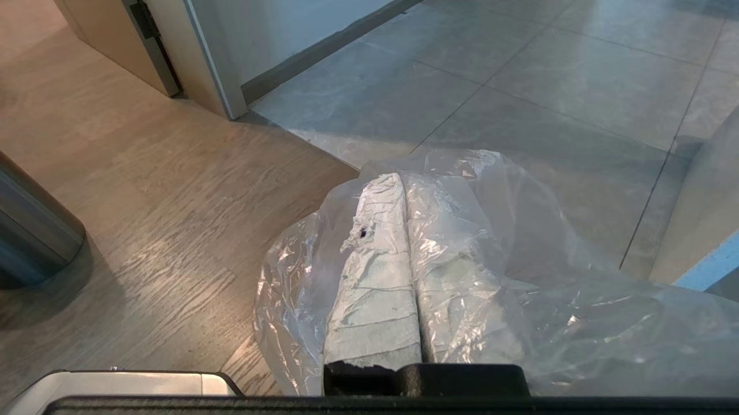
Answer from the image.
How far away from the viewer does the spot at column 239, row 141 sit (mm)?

1194 millimetres

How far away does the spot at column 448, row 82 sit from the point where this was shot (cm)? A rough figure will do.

138 centimetres

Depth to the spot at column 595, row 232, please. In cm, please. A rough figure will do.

94 centimetres

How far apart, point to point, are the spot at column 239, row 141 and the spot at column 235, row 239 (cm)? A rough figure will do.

39 centimetres

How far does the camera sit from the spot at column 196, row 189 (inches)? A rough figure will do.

42 inches

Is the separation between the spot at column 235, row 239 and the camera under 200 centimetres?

yes

